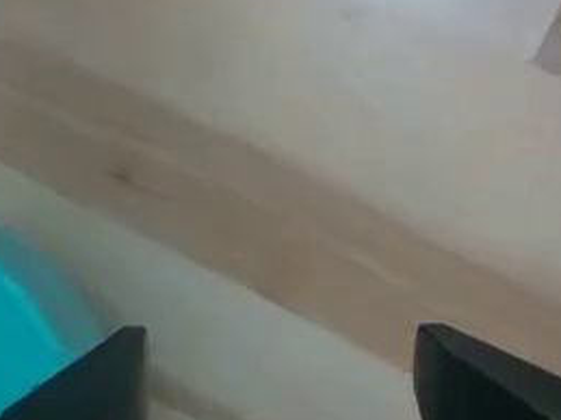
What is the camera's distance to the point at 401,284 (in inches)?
7.91

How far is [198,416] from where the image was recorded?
0.21 metres

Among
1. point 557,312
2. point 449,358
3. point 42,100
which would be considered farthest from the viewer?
point 42,100

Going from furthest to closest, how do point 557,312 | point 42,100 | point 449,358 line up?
point 42,100 → point 557,312 → point 449,358

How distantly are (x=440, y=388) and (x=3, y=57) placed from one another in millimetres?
179

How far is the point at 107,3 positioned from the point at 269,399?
0.425 feet

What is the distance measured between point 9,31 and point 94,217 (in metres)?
0.07

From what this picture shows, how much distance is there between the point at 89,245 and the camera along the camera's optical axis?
21.5cm

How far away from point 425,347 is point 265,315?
0.11 metres

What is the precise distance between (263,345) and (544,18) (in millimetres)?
118

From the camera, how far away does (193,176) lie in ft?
0.69

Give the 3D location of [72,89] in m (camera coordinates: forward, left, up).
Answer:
(0.215, 0.065, 0.037)

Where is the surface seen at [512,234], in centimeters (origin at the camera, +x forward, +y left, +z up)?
(19.6, -6.2, -0.7)

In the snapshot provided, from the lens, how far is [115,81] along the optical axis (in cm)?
21.2

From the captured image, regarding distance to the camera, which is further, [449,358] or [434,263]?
[434,263]

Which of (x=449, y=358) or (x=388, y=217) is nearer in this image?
(x=449, y=358)

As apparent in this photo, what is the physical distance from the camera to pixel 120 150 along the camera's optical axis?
8.38 inches

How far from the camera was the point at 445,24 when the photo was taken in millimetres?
197

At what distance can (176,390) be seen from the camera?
21.2 centimetres

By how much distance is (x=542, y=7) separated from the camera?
0.19m

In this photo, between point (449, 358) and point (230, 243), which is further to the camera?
point (230, 243)

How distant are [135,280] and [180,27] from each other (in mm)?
78

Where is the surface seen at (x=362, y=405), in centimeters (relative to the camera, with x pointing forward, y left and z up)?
(20.4, -2.3, -5.6)
